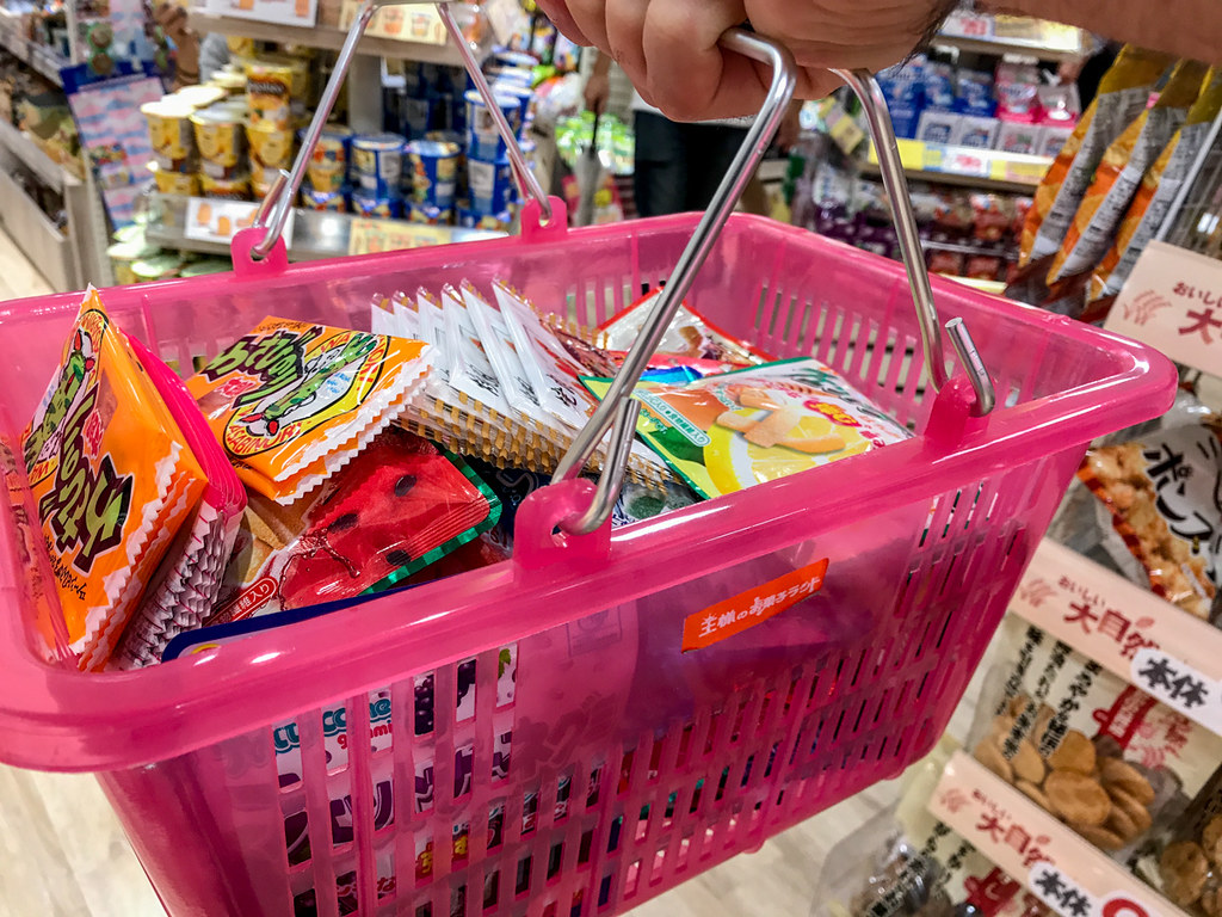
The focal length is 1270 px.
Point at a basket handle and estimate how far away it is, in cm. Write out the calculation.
Position in the image: (705, 245)
Opposite edges: (562, 527), (893, 131)
Apparent size = √((893 - 562)² + (527 - 131)²) = 516 px
Real size ≈ 15.2 cm
Distance from the camera = focal length × real size / apparent size = 1270 × 15.2 / 516 = 37.4 cm
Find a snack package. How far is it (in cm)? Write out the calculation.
Position in the image: (106, 481)
Opposite edges: (96, 291), (106, 658)
Apparent size = √((106 - 96)² + (658 - 291)²) = 367 px
Real size ≈ 11.8 cm
Distance from the camera = focal length × real size / apparent size = 1270 × 11.8 / 367 = 40.8 cm
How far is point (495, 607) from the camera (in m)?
0.374
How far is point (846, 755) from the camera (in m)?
0.512
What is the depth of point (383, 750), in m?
0.396
